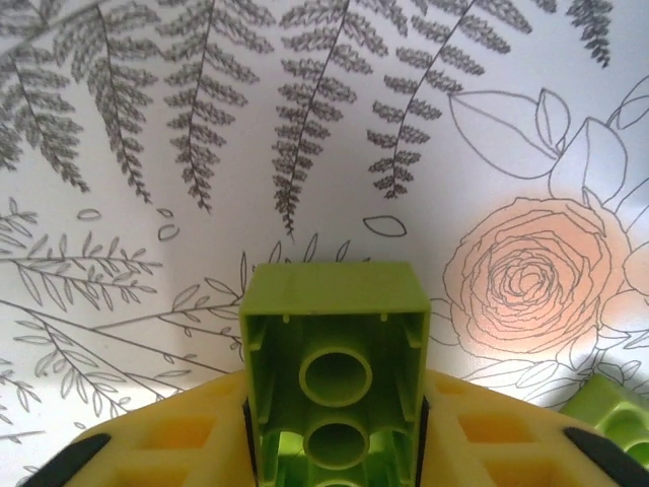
**Question:** what is distance of the light green lego seen at (335, 335) to the camera
**Answer:** About 7.2cm

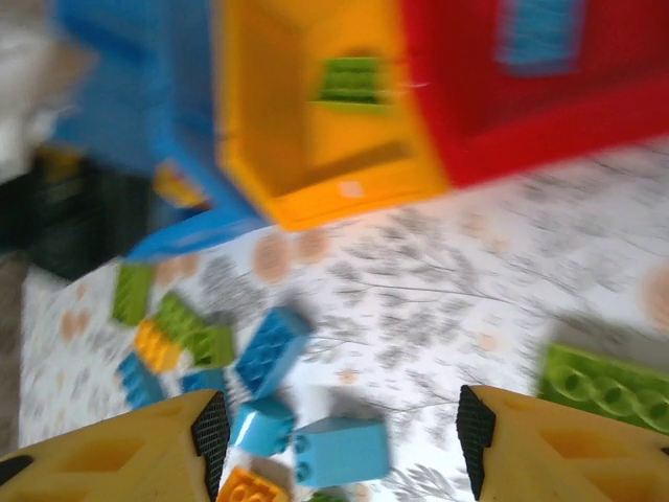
**Question:** what is distance of the light blue brick seen at (340, 450) to the camera
**Answer:** About 24.6cm

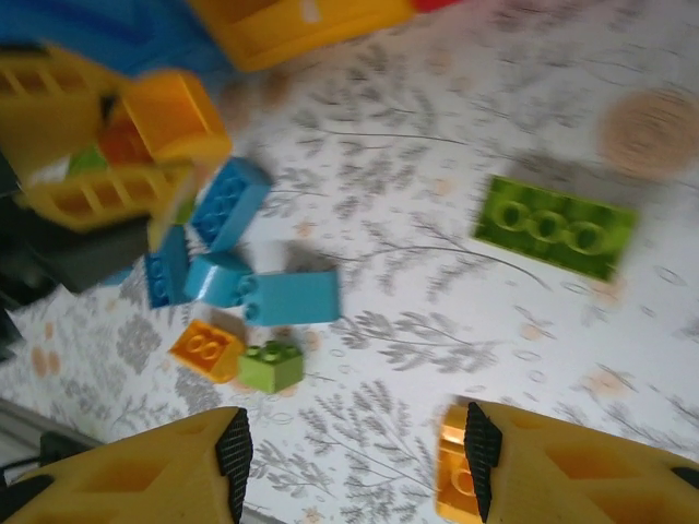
**Question:** what is distance of the orange lego seen at (453, 486) to the camera
**Answer:** About 22.1cm

